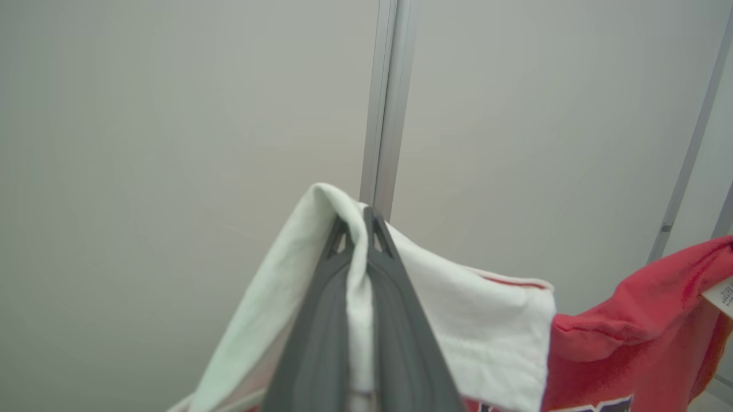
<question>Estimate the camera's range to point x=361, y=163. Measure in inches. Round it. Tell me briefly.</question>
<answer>Relative to the camera, point x=361, y=163 sits at a depth of 19in.</answer>
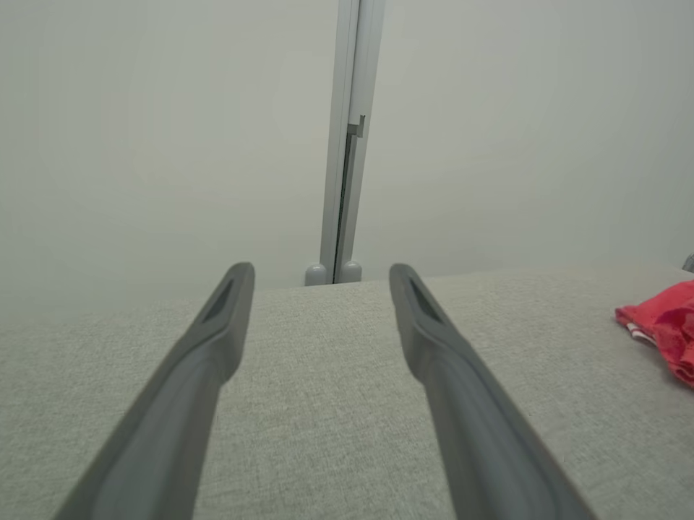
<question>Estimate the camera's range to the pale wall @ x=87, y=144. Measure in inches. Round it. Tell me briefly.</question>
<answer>Relative to the camera, the pale wall @ x=87, y=144 sits at a depth of 18in.</answer>
